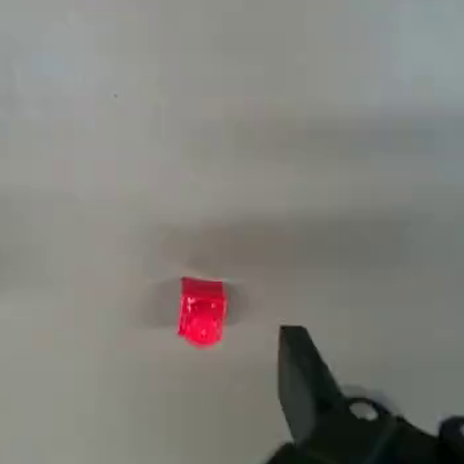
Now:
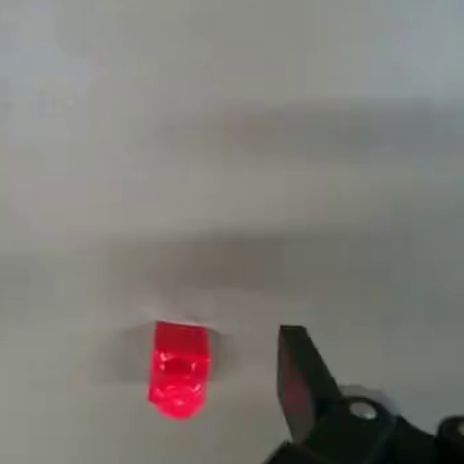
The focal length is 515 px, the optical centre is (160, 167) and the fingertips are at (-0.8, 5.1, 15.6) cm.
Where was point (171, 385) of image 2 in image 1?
[196, 321]
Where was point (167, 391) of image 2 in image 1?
[193, 326]
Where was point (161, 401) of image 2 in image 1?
[188, 333]
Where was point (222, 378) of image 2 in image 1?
[237, 323]
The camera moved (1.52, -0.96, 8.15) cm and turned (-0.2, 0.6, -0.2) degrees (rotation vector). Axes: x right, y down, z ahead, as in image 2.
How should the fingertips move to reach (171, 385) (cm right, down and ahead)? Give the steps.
Match in image 1: (196, 321)
Lens distortion: small
Corrected for the turn = (196, 321) rotated by (0.2, -0.6, 0.2) degrees = (190, 319)
Shift in y = 319 - 385 = -66 px
Pixels from centre = 319 - 167 = 152 px
Depth = (focal length · move down - pixels from centre · move ahead) / shift = (515 · (-0.96) - 152 · 8.15) / (-66) = (-494.4 - 1238.8) / (-66) = -1733.2 / (-66) = 26.3 cm
Right of the camera = (x - centre x) · depth / focal length = (171 - 160) · 26.3 / 515 = 0.6 cm
Down from the camera = (y - centre y) · depth / focal length = (385 - 167) · 26.3 / 515 = 11.1 cm
From the fingertips = (right, down, depth) - fingertips = (0.6, 11.1, 26.3) - (-0.8, 5.1, 15.6) = (1.4, 6.0, 10.7) cm
Between the fingers? no
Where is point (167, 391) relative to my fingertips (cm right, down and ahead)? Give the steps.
Match in image 1: (193, 326)
Lens distortion: small
Corrected for the turn = (193, 326) rotated by (0.2, -0.6, 0.2) degrees = (187, 324)
Shift in y = 324 - 391 = -67 px
Pixels from centre = 324 - 167 = 157 px
Depth = (focal length · move down - pixels from centre · move ahead) / shift = (515 · (-0.96) - 157 · 8.15) / (-67) = (-494.4 - 1279.55) / (-67) = -1773.95 / (-67) = 26.5 cm
Right of the camera = (x - centre x) · depth / focal length = (167 - 160) · 26.5 / 515 = 0.4 cm
Down from the camera = (y - centre y) · depth / focal length = (391 - 167) · 26.5 / 515 = 11.5 cm
From the fingertips = (right, down, depth) - fingertips = (0.4, 11.5, 26.5) - (-0.8, 5.1, 15.6) = (1.2, 6.4, 10.9) cm
Between the fingers? no
